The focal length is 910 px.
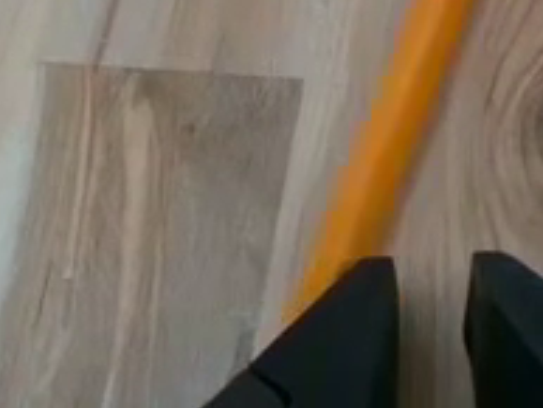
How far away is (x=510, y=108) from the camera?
11.6 centimetres

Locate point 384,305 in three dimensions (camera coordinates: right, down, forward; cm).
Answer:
(1.1, 1.0, 9.0)

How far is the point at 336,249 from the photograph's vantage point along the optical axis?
0.11 metres

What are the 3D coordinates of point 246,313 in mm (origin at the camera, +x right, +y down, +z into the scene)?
(-3, 13, 116)

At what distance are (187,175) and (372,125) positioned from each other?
0.03 m

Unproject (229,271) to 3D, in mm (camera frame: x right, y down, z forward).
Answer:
(-5, 8, 118)

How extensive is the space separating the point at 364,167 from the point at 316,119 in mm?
11

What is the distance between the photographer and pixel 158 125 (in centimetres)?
12.9

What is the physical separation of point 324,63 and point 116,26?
3.3 centimetres

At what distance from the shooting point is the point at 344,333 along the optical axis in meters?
0.08

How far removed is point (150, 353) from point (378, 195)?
35mm

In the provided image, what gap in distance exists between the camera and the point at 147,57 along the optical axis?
0.13 metres

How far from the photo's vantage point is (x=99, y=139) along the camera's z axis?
13.0 cm

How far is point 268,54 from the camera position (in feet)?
0.42

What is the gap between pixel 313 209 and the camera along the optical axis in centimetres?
11.8

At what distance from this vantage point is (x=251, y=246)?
119mm

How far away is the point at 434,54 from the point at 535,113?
16 mm
